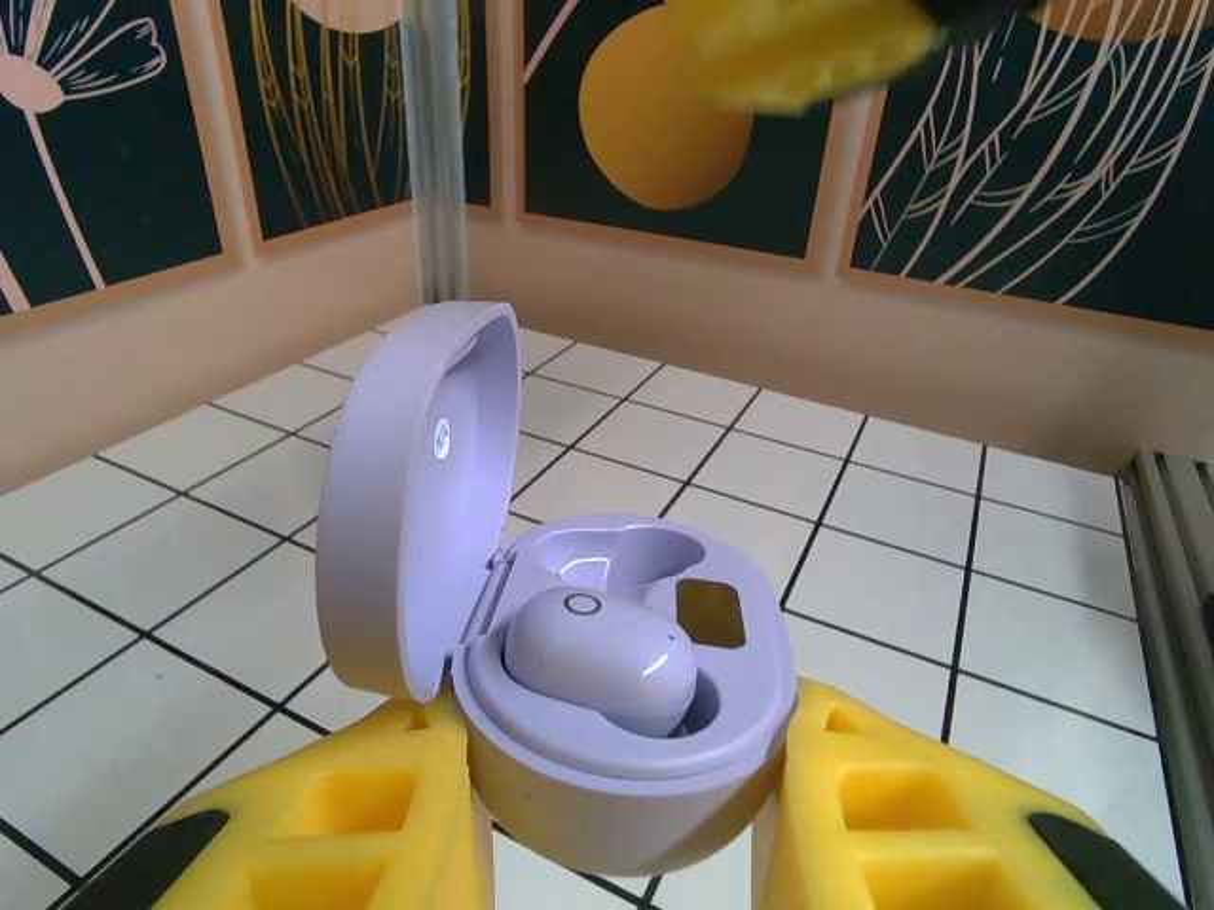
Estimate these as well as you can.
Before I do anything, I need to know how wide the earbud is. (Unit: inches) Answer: 0.5 inches.
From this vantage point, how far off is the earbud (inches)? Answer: 3.0 inches.
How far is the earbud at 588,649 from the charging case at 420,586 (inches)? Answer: 0.9 inches.
